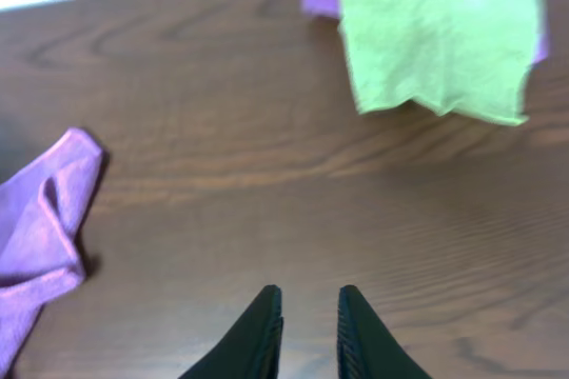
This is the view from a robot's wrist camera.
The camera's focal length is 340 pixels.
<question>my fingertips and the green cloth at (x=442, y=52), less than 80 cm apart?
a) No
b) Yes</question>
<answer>b)</answer>
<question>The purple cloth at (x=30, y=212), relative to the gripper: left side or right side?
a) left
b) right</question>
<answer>a)</answer>
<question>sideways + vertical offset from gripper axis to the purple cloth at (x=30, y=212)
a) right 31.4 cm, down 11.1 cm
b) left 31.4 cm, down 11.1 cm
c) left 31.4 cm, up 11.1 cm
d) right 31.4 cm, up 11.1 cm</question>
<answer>b)</answer>
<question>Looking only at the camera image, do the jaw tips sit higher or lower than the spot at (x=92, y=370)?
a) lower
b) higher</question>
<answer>b)</answer>
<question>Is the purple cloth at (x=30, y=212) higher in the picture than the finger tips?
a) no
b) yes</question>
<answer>b)</answer>
